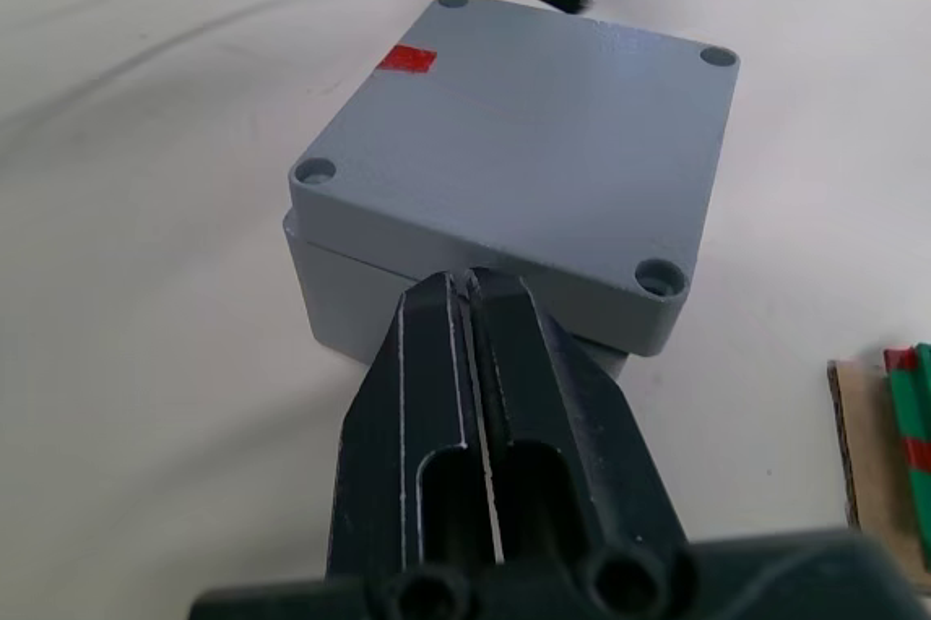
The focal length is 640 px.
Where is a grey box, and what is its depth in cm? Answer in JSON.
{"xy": [327, 278], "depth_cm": 12.6}
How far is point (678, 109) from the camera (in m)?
0.121
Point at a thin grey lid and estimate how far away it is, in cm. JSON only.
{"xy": [540, 116], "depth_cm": 12.2}
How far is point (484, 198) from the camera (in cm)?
10.7
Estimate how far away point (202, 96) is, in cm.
21.0
